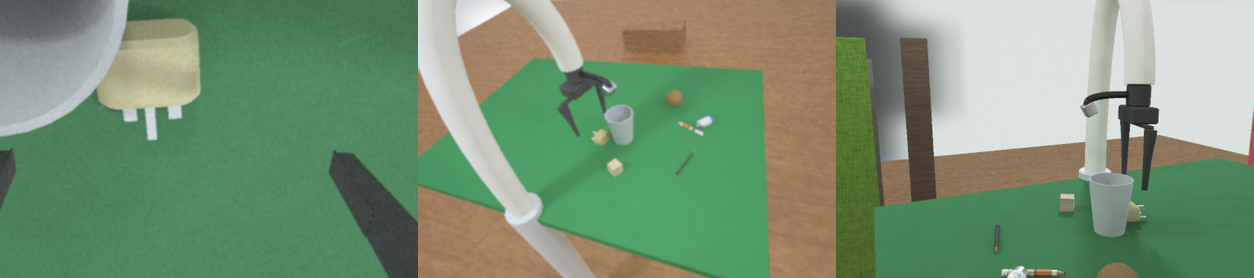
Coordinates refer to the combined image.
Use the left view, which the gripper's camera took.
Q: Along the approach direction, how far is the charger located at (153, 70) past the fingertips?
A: Roughly 0.044m
